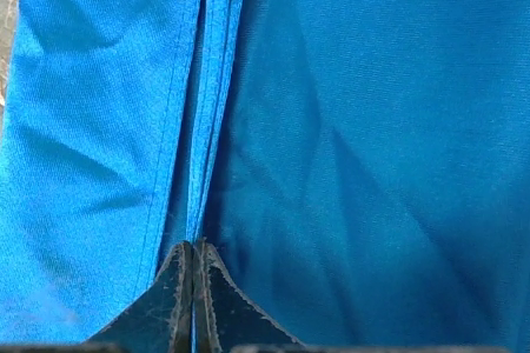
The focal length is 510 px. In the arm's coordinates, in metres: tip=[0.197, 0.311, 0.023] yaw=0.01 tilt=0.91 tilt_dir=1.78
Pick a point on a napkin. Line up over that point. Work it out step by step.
Napkin: pixel (212, 137)
Spot straight below the gripper: (203, 250)
Error right in the picture: about 0.004 m
Error up in the picture: about 0.035 m
Picture right, in the arm's axes = (cos(yaw), sin(yaw)) = (cos(0.01), sin(0.01)) = (1.000, 0.010)
Picture up, in the arm's axes = (-sin(yaw), cos(yaw)) = (-0.010, 1.000)
Move = error right * picture right + error up * picture up = 0.004 * (1.000, 0.010) + 0.035 * (-0.010, 1.000) = (0.004, 0.035) m
Target = tip + move = (0.197, 0.311) + (0.004, 0.035) = (0.201, 0.346) m
Length of the move = sqrt(0.004^2 + 0.035^2) = 0.035 m
Lined up to begin with (within 0.02 m)? 0.035 >= 0.02, so no
